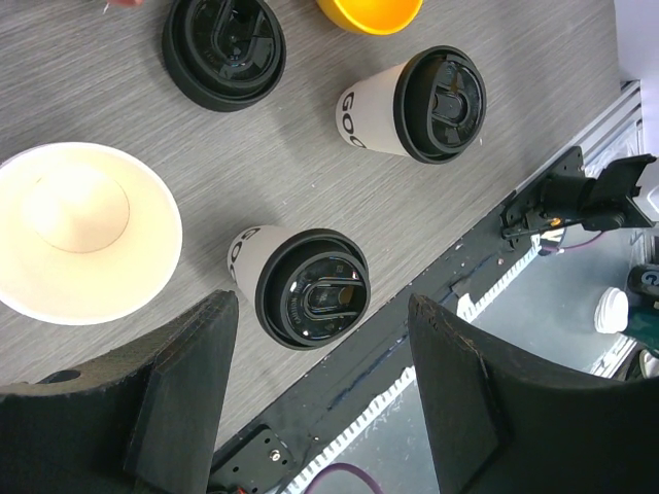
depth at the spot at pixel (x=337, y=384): 46.5 cm
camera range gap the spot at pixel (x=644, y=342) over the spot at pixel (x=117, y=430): 75.5 cm
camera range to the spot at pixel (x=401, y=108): 29.9 cm
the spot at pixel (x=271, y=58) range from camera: 30.6 cm
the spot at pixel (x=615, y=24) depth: 63.1 cm
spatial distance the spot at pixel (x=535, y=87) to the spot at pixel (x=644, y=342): 60.8 cm
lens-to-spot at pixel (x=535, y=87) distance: 55.5 cm
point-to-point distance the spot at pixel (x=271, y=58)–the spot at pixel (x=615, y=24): 62.7 cm
